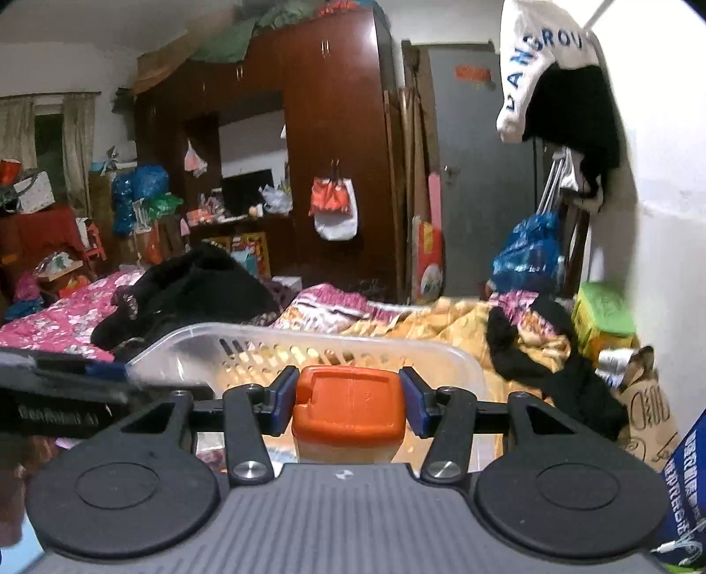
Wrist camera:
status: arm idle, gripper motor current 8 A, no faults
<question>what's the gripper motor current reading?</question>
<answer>8 A</answer>
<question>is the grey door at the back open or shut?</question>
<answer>shut</answer>
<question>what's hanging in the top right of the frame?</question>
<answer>a black and white garment</answer>
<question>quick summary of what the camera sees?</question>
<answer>A gripper holds an orange-topped item in front of a clear plastic basket, in a cluttered bedroom with clothes on the bed and a tall brown wardrobe behind.</answer>
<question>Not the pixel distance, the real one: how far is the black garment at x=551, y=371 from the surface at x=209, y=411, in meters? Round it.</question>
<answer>0.9</answer>
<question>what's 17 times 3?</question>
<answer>51</answer>
